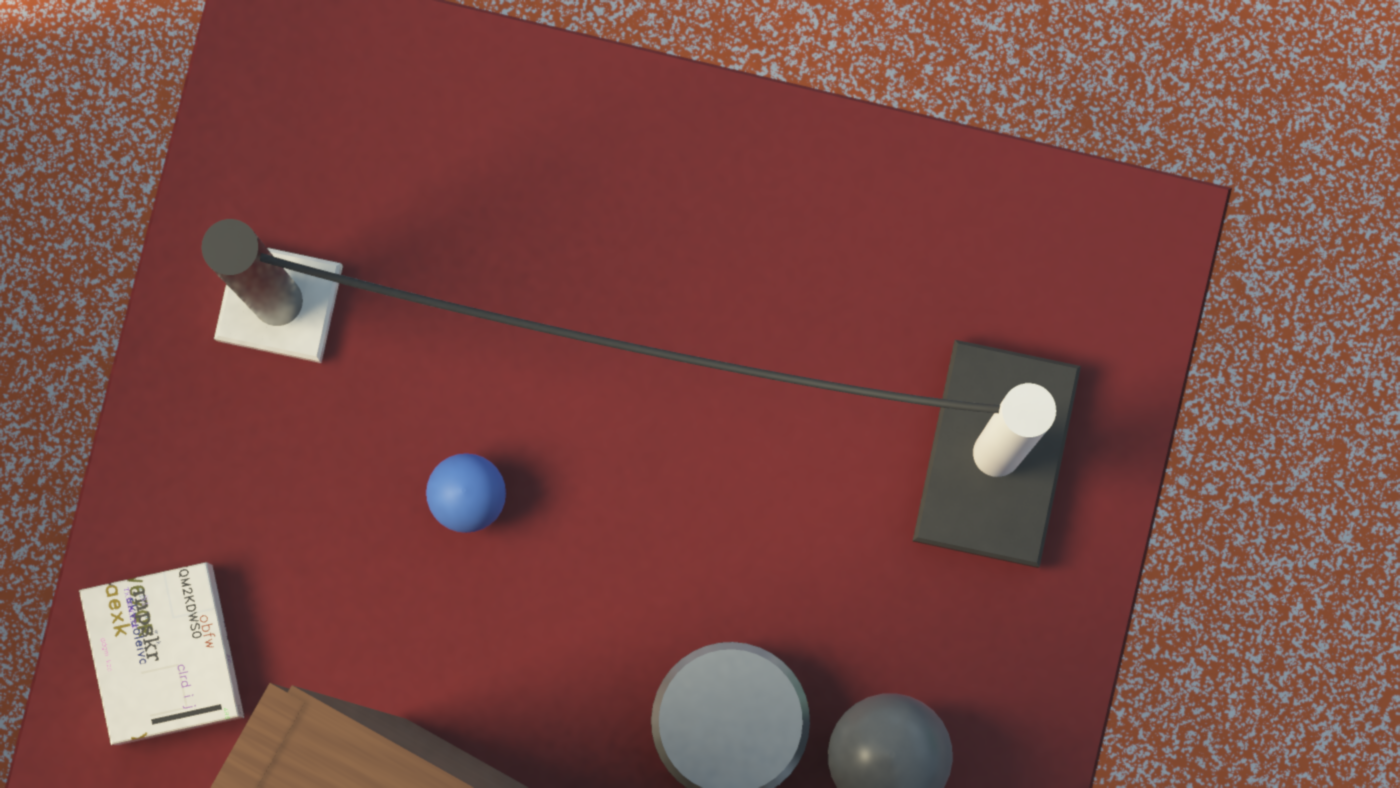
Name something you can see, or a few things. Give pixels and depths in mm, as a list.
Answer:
- box [161,653]: 2431 mm

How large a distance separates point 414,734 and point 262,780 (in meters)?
0.368

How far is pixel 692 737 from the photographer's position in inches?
95.18

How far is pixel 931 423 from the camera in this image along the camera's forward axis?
246.7cm

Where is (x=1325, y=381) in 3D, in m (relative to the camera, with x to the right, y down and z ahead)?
(0.457, -0.009, 3.301)

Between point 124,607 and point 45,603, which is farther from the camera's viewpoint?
point 45,603

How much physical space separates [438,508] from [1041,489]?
1.072 ft

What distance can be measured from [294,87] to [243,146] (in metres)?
0.043

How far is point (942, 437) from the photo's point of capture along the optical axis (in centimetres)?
245.2

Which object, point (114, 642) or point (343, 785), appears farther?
point (114, 642)

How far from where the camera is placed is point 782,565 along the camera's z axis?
2461mm

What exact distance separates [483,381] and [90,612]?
0.811 feet

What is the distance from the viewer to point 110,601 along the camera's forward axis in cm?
243.3

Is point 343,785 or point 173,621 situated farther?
point 173,621

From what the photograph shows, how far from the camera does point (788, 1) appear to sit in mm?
3330

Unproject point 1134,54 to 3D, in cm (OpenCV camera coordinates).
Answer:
(32.0, -25.0, 332.4)

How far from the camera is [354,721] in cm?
181.5

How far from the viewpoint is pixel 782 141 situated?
248.2cm
